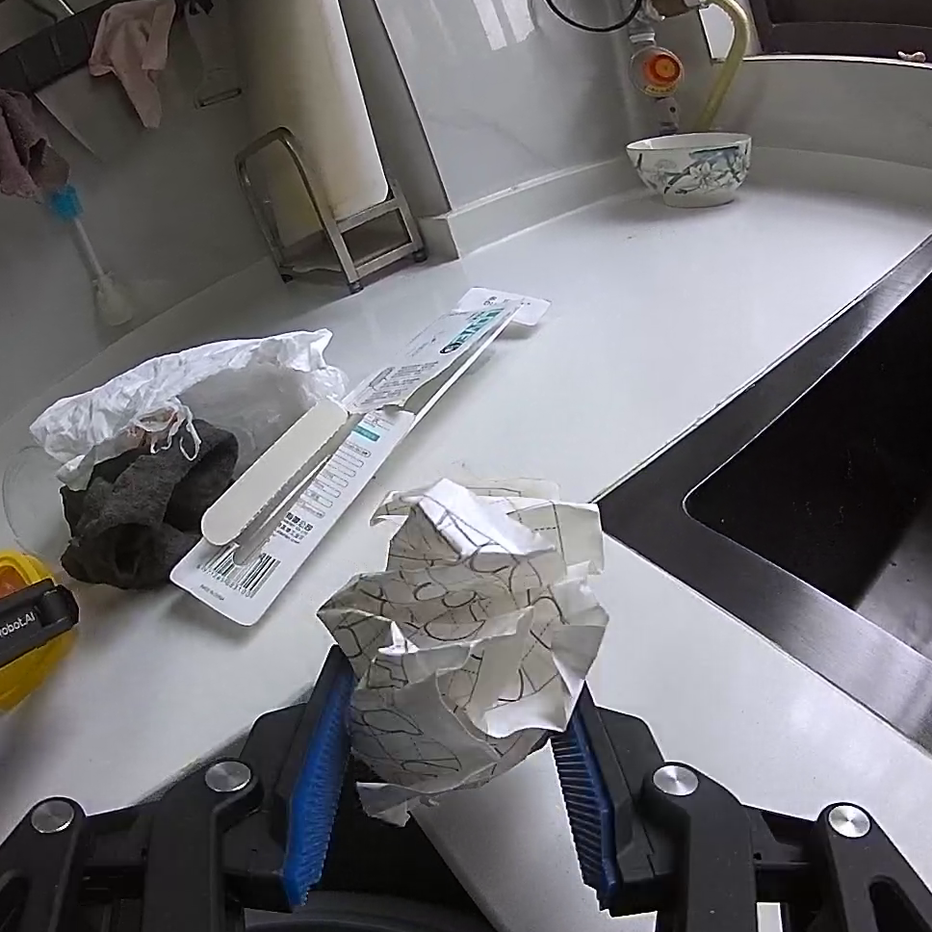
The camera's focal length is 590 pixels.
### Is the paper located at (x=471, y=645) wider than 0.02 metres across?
yes

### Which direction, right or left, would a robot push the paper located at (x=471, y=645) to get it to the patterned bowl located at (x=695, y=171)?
right

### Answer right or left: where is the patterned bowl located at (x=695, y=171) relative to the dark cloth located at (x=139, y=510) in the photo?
right

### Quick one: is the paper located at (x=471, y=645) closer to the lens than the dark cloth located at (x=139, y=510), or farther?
closer

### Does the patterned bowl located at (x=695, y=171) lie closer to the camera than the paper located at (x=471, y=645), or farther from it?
farther

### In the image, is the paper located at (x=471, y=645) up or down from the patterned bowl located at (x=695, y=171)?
down

